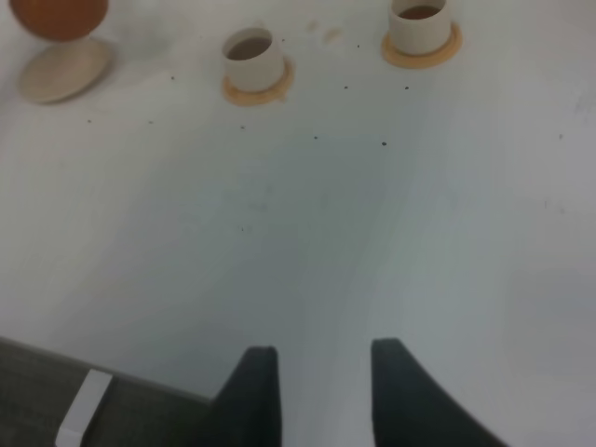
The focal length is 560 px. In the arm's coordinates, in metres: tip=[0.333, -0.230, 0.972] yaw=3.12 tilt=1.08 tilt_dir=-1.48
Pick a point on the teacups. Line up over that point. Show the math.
Teacups: at (252, 58)
Going straight down, the gripper lands: below the image
Offset right in the image ≈ -0.083 m
Offset up in the image ≈ 0.399 m
Image right, in the arm's axes = (cos(yaw), sin(yaw)) = (cos(3.12), sin(3.12)) = (-1.000, 0.022)
Image up, in the arm's axes = (-sin(yaw), cos(yaw)) = (-0.022, -1.000)
Move = offset right × image right + offset up × image up = -0.083 × (-1.000, 0.022) + 0.399 × (-0.022, -1.000) = (0.074, -0.401) m
New position = tip + move = (0.333, -0.230) + (0.074, -0.401) = (0.407, -0.631) m
Length of the move = √(0.074² + (-0.401)²) = 0.408 m
Lined up already (within 0.02 m)? 0.408 ≥ 0.02, so no
